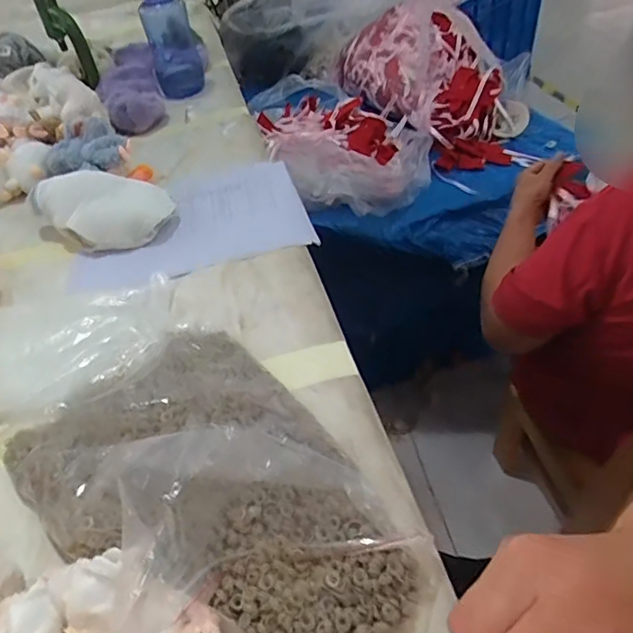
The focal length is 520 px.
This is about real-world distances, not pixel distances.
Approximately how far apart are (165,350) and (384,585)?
10.68 inches

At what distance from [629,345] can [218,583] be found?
0.52 meters

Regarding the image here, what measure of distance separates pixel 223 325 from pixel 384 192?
48.0 centimetres

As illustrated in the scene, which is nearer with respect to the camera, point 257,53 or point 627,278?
point 627,278

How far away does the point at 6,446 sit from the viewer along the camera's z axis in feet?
1.43

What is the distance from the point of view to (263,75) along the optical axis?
1.33 meters

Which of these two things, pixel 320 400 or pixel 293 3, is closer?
pixel 320 400

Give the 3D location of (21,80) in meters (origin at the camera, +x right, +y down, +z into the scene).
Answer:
(-0.565, -0.452, 0.946)

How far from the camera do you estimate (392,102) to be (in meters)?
1.12

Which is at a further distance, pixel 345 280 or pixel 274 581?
pixel 345 280

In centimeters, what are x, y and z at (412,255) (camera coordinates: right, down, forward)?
(16.8, -10.8, 91.1)

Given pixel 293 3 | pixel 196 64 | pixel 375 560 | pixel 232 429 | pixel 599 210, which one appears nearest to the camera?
pixel 375 560

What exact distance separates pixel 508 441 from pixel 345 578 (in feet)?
2.62

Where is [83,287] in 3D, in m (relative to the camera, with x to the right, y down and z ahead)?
(-0.279, -0.035, 0.606)

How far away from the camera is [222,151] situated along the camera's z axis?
813 millimetres

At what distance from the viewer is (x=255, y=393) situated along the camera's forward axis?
1.421 ft

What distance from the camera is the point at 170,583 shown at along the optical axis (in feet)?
1.10

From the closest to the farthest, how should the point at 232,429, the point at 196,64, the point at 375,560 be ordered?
the point at 375,560
the point at 232,429
the point at 196,64

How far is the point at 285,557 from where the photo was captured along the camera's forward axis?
1.155 feet

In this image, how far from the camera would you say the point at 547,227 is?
79.3 cm

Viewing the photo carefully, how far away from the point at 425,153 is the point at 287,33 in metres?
0.51

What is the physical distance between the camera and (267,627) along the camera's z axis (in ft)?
1.06

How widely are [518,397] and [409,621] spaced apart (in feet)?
2.35
